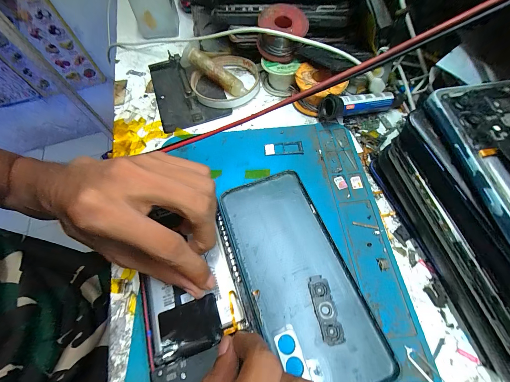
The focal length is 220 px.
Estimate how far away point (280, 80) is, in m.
0.237
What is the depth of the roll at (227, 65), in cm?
26.5
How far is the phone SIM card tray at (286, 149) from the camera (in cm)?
22.1
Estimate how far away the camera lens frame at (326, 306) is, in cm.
15.4
